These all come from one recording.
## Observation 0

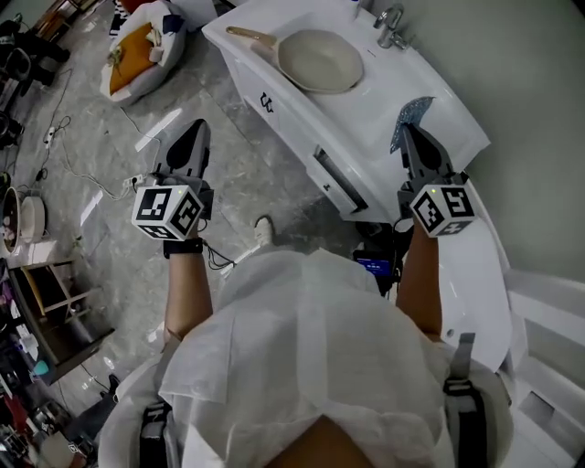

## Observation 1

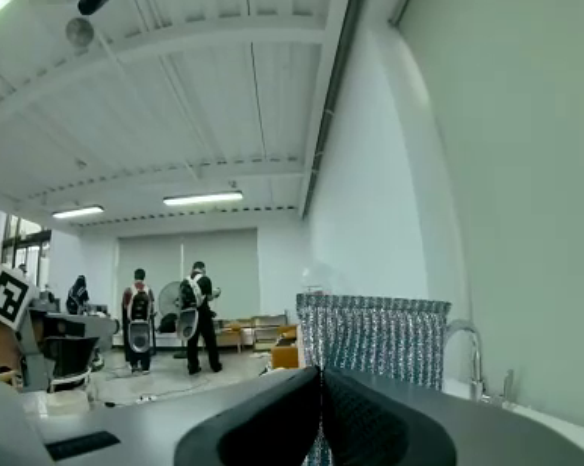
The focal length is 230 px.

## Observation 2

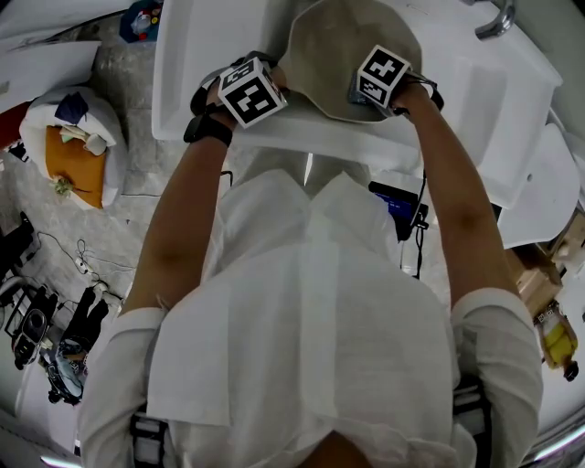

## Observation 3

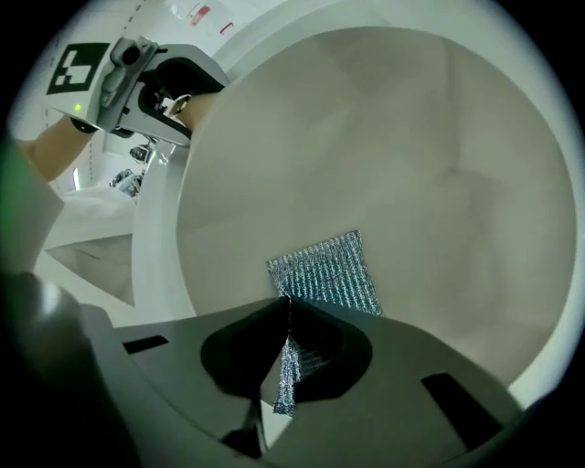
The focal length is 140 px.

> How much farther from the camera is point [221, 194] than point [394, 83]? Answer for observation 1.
226.5 cm
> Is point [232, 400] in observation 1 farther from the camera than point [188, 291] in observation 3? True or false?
false
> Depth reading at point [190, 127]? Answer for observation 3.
10.6 cm
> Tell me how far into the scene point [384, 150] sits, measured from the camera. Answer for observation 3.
11.0 cm
